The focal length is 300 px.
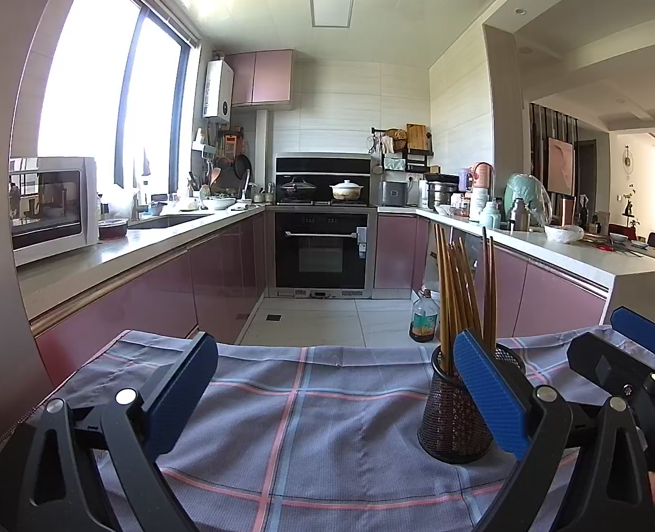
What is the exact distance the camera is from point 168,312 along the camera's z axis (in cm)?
83.2

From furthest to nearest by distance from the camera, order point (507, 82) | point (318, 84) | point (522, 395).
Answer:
1. point (318, 84)
2. point (507, 82)
3. point (522, 395)

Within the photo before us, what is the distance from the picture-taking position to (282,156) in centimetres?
261.5

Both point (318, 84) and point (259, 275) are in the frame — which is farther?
point (318, 84)

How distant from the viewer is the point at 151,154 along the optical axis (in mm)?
1690

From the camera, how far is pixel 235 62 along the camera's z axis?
2.207 meters

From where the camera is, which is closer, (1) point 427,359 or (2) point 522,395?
(2) point 522,395

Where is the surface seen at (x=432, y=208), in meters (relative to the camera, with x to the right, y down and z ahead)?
(0.792, -0.430, 2.094)

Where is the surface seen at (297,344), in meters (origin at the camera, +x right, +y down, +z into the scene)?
(-0.183, 0.488, 1.777)

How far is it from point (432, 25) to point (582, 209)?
6.742ft

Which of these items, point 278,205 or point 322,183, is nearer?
point 278,205

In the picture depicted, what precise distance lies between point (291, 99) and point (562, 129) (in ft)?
11.272

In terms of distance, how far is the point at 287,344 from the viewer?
1776 mm

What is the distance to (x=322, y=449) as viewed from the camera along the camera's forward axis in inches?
9.45

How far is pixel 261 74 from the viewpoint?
2.254 meters

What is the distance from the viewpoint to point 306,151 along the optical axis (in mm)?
2710

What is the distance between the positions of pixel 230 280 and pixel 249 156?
5.381 feet

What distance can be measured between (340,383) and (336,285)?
7.060ft

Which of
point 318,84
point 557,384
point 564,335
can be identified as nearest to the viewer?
point 557,384

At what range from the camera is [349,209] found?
2.301 m

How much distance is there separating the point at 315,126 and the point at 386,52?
3.381 feet

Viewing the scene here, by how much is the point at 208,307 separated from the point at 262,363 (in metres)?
0.927

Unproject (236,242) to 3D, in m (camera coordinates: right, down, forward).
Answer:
(-0.522, -0.132, 1.630)
